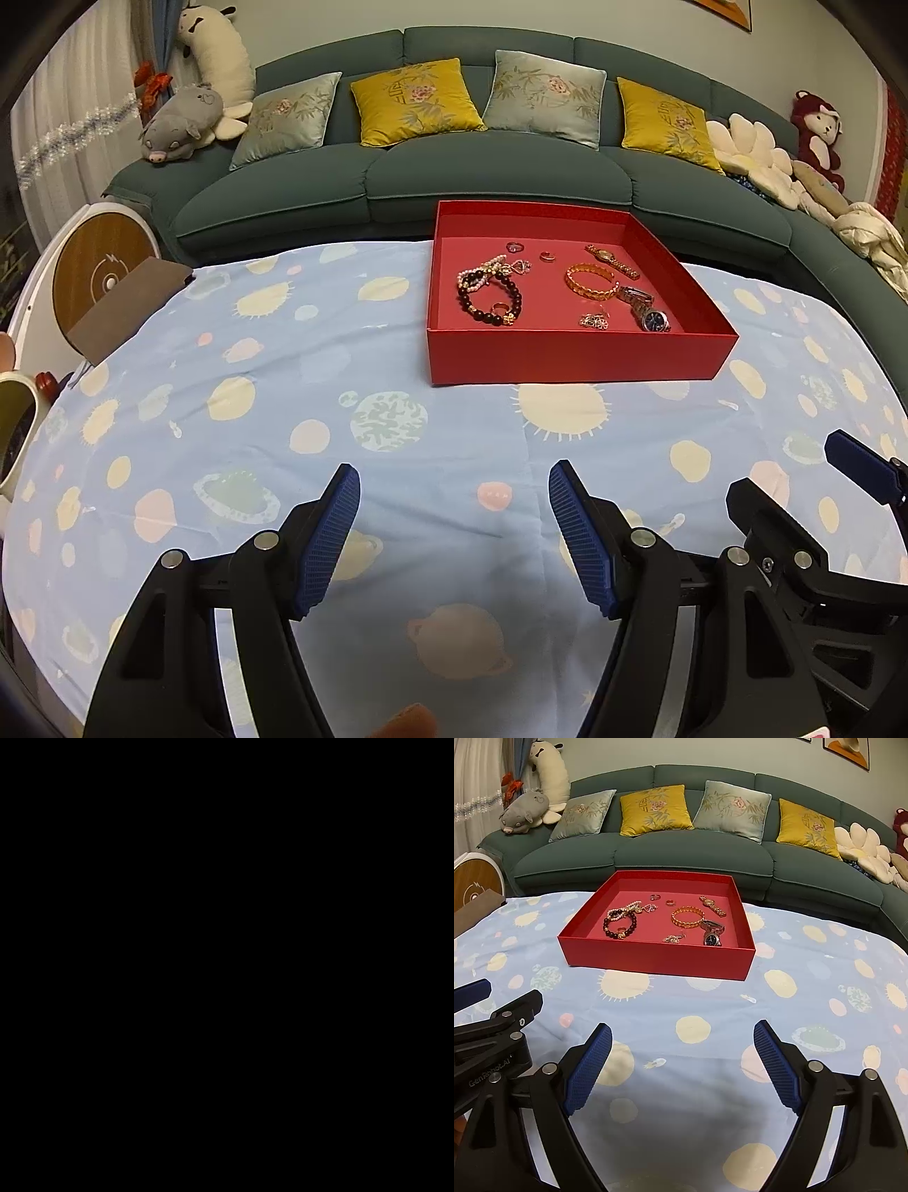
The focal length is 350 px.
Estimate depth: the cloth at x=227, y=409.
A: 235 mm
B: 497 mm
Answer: A
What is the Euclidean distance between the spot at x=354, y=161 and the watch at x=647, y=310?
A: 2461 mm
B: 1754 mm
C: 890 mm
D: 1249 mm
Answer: C
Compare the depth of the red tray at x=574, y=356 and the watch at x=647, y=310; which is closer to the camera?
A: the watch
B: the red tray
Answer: B
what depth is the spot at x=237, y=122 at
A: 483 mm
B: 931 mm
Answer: B
